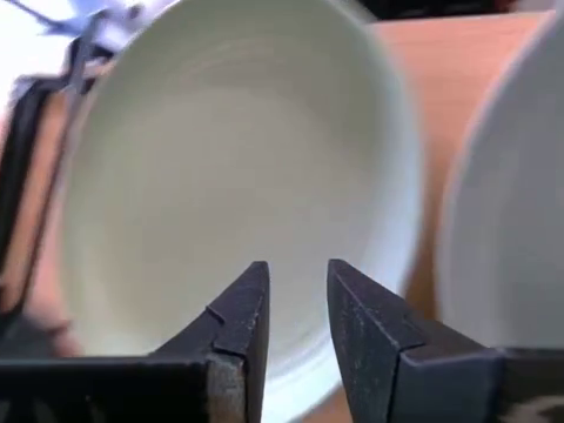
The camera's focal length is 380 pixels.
Assess if the point at x=213, y=226 is at a larger distance from the camera than the point at x=534, y=66. -> Yep
The point at x=169, y=329 and the point at x=538, y=167: which of them is farther from the lens? -> The point at x=169, y=329
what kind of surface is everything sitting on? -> it looks like a brownish-orange, wood-coloured surface.
How far away does the plate at x=233, y=154 sit from the point where this was shot? A rough figure will do. -> 20 cm
Work out how far the point at x=389, y=148 is from the camera's viewpoint. A rough figure will do. -> 14 cm
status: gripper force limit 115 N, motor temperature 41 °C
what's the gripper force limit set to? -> 115 N
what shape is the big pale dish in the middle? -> round, with a curved rim
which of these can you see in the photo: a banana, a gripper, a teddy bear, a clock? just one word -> gripper
